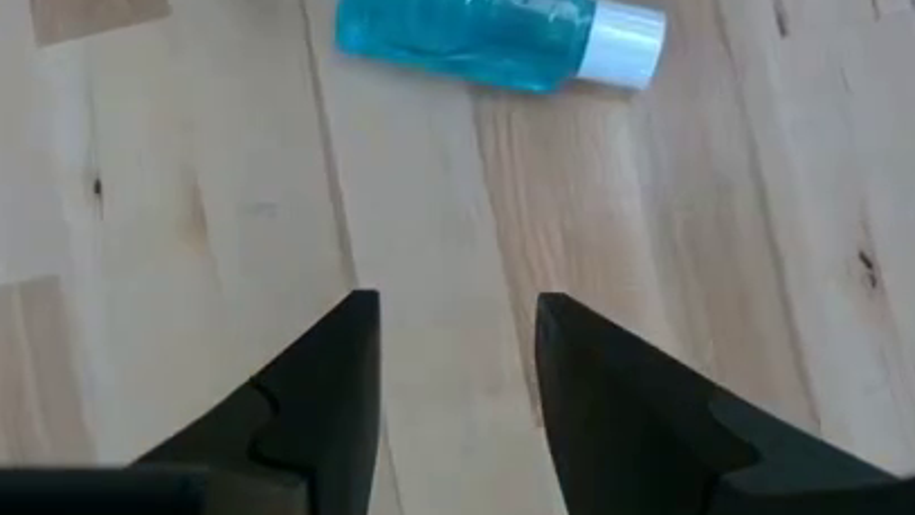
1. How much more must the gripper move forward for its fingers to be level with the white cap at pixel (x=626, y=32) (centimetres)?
10.3 centimetres forward.
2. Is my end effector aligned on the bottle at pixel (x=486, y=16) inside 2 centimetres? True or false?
False
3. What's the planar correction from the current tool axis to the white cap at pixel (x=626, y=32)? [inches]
It's 2.1 inches to the right and 1.1 inches up in the gripper's frame.
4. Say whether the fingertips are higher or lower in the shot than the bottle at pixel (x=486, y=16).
The fingertips are lower in the shot.
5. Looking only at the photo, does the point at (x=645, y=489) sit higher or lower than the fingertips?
In the photo, the point at (x=645, y=489) appears lower than the fingertips.
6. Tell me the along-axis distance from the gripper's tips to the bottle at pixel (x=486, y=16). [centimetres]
Around 11.0 centimetres forward.
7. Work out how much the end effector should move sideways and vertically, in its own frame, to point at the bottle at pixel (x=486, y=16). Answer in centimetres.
Aligning the claw with the bottle at pixel (x=486, y=16) in the gripper's own frame takes 1.6 centimetres to the right and 3.1 centimetres up.
